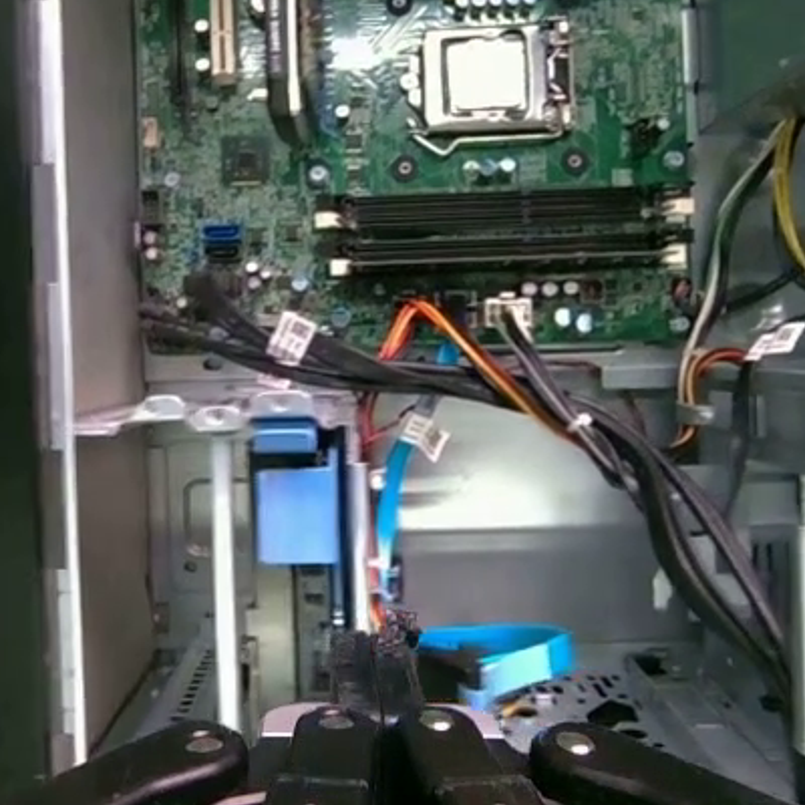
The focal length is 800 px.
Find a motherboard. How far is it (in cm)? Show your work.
Pixel: (413, 63)
Edges: (139, 103), (685, 103)
Apparent span = 685 − 139 = 546 px
True span ≈ 24.3 cm
Depth = focal length × true span / apparent span = 800 × 24.3 / 546 = 35.6 cm
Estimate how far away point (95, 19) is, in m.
0.311
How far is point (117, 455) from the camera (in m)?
0.331
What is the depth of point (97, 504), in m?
0.303
